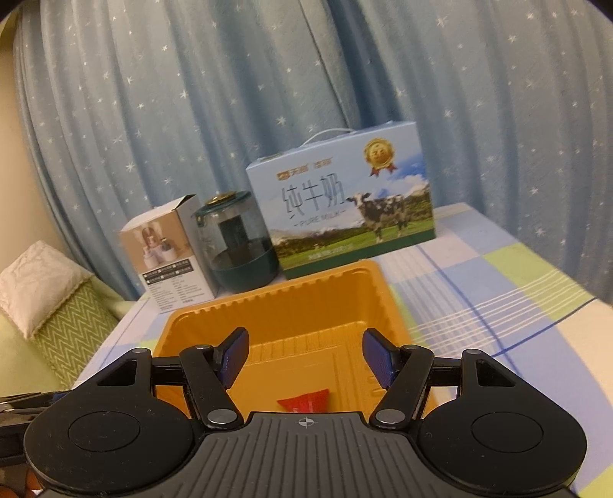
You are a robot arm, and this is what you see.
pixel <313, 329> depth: 34 cm
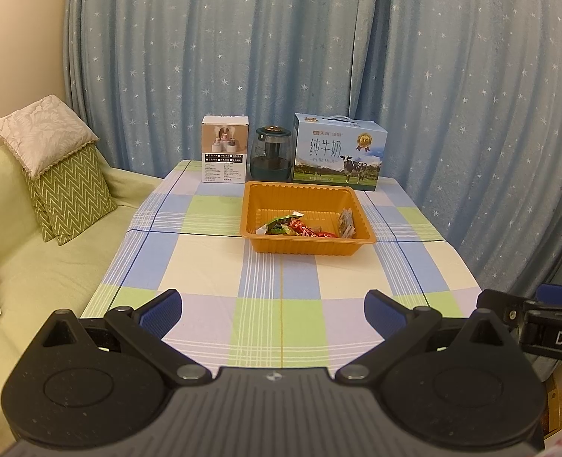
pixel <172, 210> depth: 68 cm
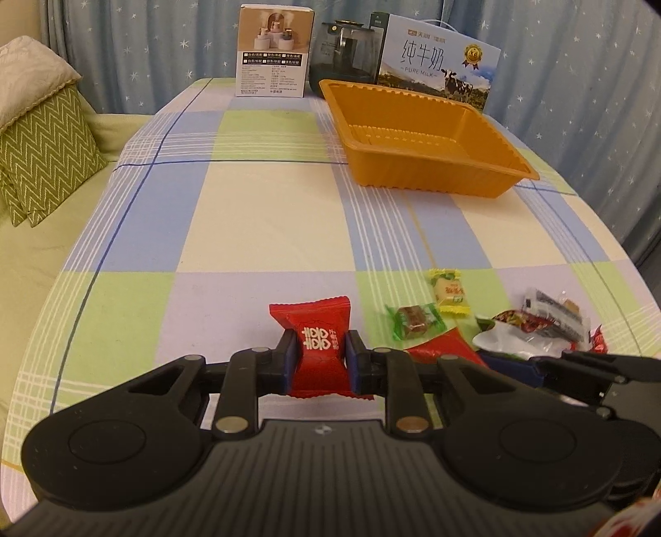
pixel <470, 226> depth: 32 cm
